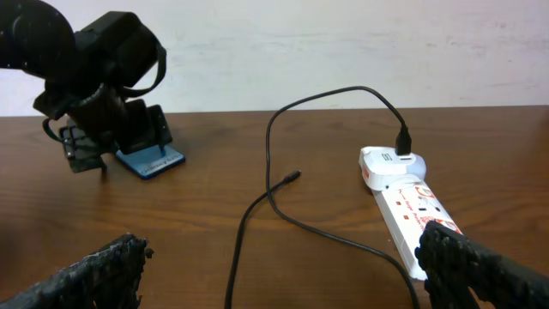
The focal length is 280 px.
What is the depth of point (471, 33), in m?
0.520
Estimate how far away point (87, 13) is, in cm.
52.1
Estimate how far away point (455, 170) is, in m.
0.402
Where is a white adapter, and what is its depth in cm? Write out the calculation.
Position in the image: (393, 172)
Edges: (384, 218), (434, 194)
Span in the image = sqrt((434 - 384)^2 + (218 - 194)^2) = 55 px
Actual span ≈ 6.5 cm
Distance from the camera = focal length * actual span / span in the image = 280 * 6.5 / 55 = 33.1 cm
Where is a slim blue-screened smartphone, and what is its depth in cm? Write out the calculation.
Position in the image: (147, 161)
Edges: (127, 165), (184, 158)
Span in the image = sqrt((184 - 127)^2 + (165 - 158)^2) = 57 px
Actual span ≈ 8.7 cm
Distance from the camera = focal length * actual span / span in the image = 280 * 8.7 / 57 = 42.7 cm
